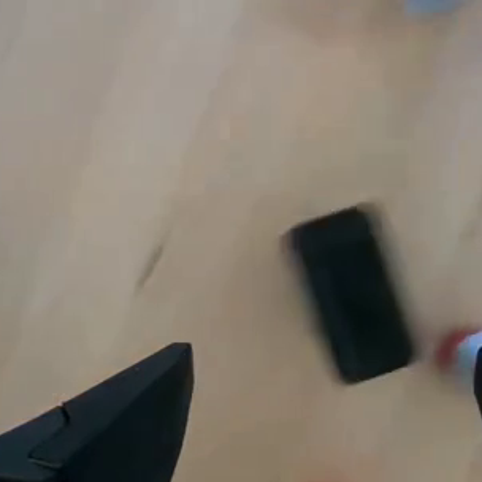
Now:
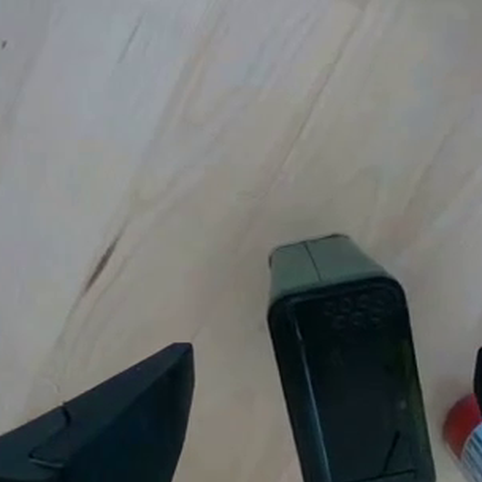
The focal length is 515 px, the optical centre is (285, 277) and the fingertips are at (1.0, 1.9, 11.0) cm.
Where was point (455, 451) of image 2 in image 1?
[445, 367]
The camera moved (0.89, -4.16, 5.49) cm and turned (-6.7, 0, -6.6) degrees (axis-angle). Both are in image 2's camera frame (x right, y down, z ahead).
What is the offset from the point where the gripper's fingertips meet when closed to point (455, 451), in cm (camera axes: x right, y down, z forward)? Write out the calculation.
Same point in image 1: (445, 367)
Lens distortion: small
Without the rotation = (445, 367) rotated by (6.7, 0, 6.6) degrees = (435, 323)
Shift in y = 323 - 451 = -128 px
Pixels from centre = 323 - 277 = 46 px
Depth = (focal length × move down - pixels from centre × move ahead) / shift = (515 × (-4.16) - 46 × 5.49) / (-128) = (-2142.4 - 252.54) / (-128) = -2394.94 / (-128) = 18.7 cm
Right of the camera = (x - centre x) × depth / focal length = (455 - 285) × 18.7 / 515 = 6.2 cm
Down from the camera = (y - centre y) × depth / focal length = (451 - 277) × 18.7 / 515 = 6.3 cm
From the fingertips = (right, down, depth) - fingertips = (6.2, 6.3, 18.7) - (1.0, 1.9, 11.0) = (5.2, 4.4, 7.7) cm
Between the fingers? no
